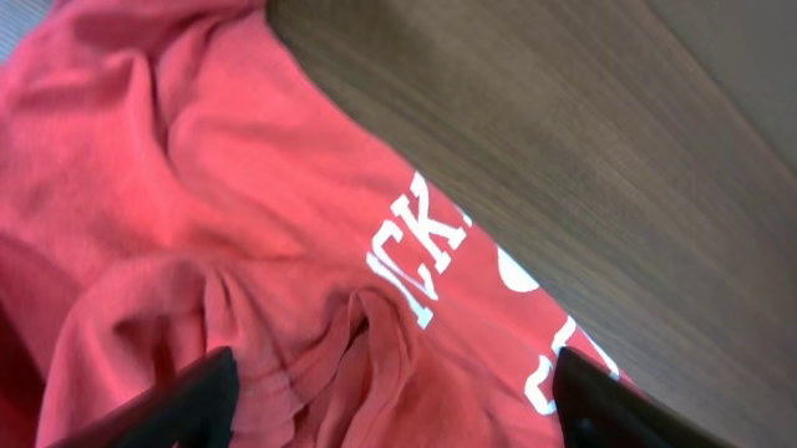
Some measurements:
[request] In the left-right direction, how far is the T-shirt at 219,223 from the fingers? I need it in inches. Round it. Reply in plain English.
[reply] The TCP must translate sideways to align with the T-shirt at 219,223, by 3 inches to the left.
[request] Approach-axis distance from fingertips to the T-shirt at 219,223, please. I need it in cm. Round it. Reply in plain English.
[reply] Projected onto the approach axis, the distance from the fingertips to the T-shirt at 219,223 comes to 7 centimeters.
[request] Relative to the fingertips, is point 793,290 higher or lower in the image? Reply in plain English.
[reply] In the image, point 793,290 appears higher than the fingertips.
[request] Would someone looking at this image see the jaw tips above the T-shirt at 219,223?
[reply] No.
